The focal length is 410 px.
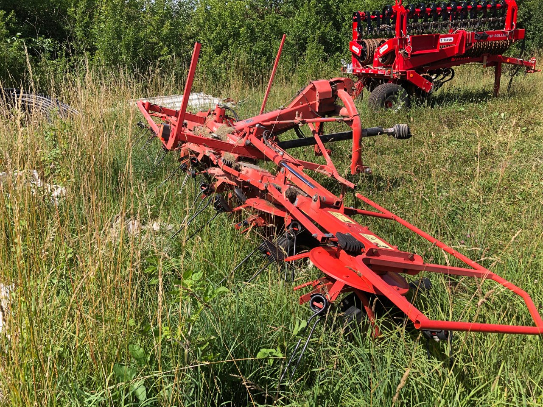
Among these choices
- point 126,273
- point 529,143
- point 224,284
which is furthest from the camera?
point 529,143

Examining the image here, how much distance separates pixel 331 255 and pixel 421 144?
3.86 m

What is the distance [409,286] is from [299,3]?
40.2ft

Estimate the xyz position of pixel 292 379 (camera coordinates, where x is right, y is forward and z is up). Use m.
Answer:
(0.10, 1.91, -0.81)

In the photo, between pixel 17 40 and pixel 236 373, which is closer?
pixel 236 373

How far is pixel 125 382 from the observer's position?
62.8 inches

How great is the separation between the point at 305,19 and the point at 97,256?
10.3 m

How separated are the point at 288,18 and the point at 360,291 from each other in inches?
468

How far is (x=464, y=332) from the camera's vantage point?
2.03 meters

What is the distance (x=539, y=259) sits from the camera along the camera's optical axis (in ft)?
8.92

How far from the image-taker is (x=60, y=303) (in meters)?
2.21

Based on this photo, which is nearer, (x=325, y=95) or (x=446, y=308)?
(x=446, y=308)

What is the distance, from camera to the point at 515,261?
2725mm

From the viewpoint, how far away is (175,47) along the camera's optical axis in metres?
9.36

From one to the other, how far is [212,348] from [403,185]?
300cm

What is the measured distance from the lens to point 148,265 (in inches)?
114

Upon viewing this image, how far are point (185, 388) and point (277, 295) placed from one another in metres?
0.76

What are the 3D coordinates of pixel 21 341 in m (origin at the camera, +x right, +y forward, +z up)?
(-0.97, 1.60, -0.53)

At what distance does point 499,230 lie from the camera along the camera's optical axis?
3227 millimetres

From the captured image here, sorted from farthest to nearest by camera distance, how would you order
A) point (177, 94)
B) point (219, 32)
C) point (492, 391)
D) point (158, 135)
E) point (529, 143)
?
point (219, 32), point (177, 94), point (529, 143), point (158, 135), point (492, 391)

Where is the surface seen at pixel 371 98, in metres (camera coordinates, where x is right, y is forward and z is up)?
(1.72, 7.13, 1.80)

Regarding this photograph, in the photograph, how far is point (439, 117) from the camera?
6605 millimetres
